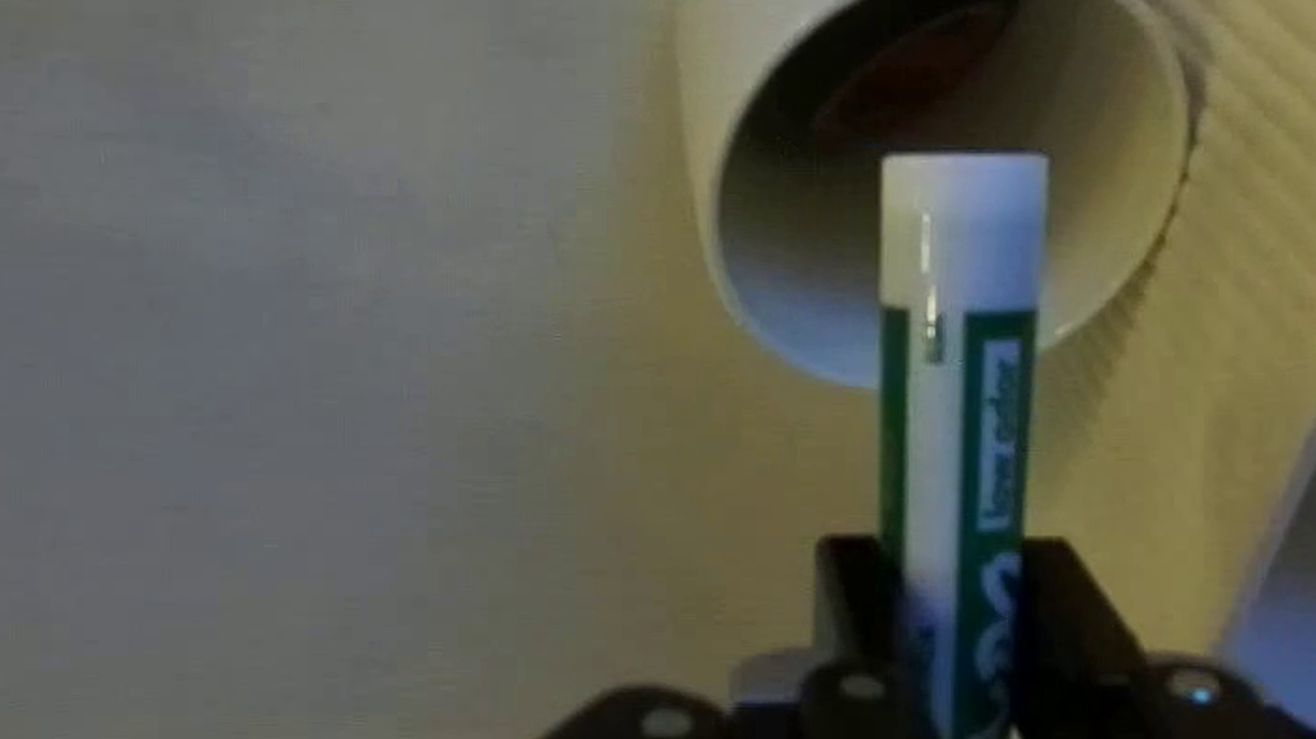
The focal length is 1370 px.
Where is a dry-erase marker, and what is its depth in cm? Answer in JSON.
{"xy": [962, 415], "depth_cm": 15.4}
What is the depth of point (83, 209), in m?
0.319
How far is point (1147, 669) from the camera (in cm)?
13.2
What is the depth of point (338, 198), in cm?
32.9
